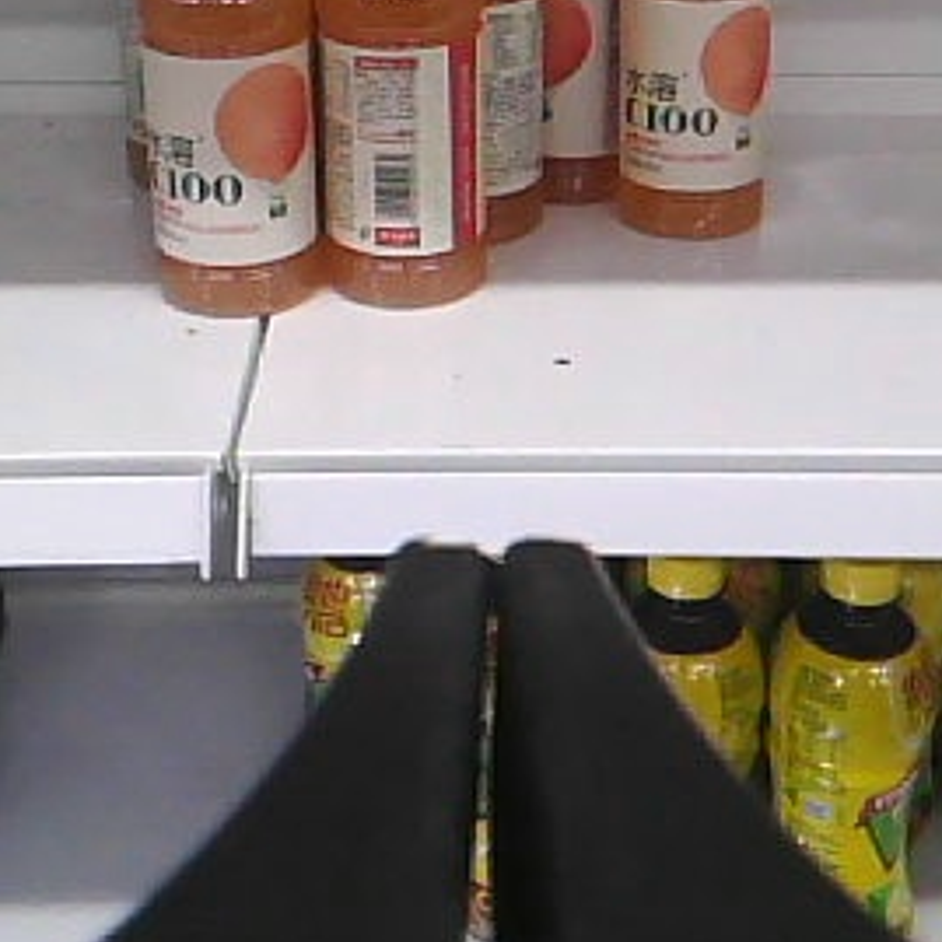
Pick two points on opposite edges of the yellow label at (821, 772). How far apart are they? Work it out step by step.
Physical size: about 5.8 cm
Edge pixels: (770, 768), (917, 782)
Size in pixels = sqrt((917 - 770)^2 + (782 - 768)^2) = 148 px
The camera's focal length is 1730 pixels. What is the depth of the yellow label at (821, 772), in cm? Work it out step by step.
Depth = focal length * physical size / size in pixels = 1730 * 5.8 / 148 = 67.8 cm
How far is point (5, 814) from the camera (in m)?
0.84
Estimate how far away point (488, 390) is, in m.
0.61
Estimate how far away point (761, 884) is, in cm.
7.6
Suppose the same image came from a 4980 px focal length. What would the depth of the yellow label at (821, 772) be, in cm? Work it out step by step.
Depth = focal length * physical size / size in pixels = 4980 * 5.8 / 148 = 195.2 cm
